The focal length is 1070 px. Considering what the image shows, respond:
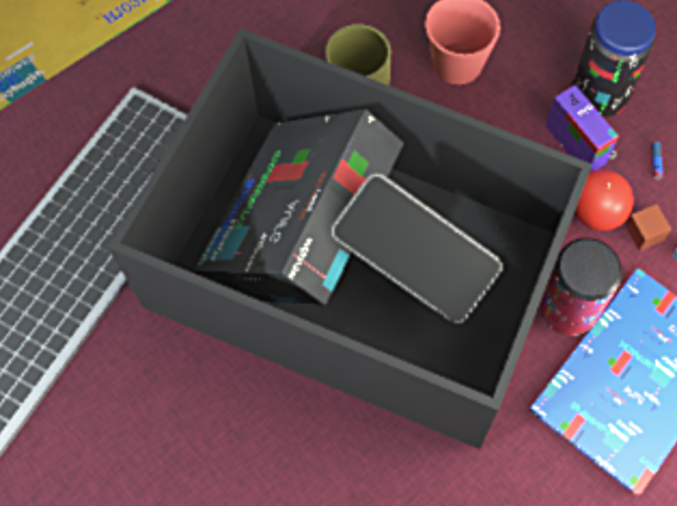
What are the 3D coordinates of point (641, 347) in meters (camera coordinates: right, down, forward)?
(0.319, 0.101, 1.110)

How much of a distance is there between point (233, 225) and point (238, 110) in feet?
0.43

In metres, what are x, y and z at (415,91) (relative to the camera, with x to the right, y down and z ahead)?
(0.089, -0.190, 1.244)

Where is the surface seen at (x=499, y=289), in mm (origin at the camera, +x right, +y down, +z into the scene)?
(173, 40, 1149)

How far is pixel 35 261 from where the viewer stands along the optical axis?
1160 millimetres

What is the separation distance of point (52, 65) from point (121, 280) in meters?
1.01

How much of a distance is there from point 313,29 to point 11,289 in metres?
0.45

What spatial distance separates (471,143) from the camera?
3.504 feet

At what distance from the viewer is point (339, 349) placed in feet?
3.20

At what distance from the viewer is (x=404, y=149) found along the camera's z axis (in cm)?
114.7

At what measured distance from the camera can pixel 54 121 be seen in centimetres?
123.9

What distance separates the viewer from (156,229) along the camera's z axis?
107.3 centimetres

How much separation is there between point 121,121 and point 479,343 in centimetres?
46.9

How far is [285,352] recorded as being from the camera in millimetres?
1067

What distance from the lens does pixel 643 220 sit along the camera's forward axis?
114.1 cm

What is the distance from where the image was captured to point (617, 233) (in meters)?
1.17
